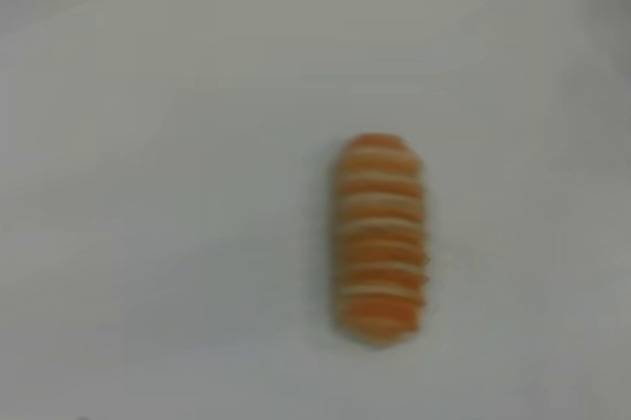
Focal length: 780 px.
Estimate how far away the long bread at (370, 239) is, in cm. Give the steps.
Actual span ~ 6.1 cm
Edge pixels: (332, 240), (425, 238)
Span in the image = sqrt((425 - 332)**2 + (240 - 238)**2) = 93 px
Depth = focal length * actual span / span in the image = 780 * 6.1 / 93 = 51.2 cm
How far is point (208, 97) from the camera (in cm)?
57.7
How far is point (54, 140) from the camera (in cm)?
56.2
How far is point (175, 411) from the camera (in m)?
0.490
